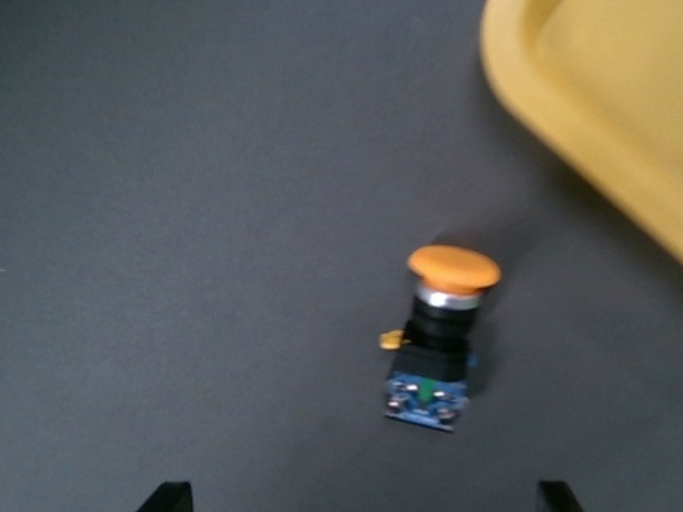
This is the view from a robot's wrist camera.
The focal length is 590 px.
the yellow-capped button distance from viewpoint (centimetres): 25.2
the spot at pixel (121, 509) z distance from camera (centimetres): 33.5
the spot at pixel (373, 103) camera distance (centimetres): 26.3
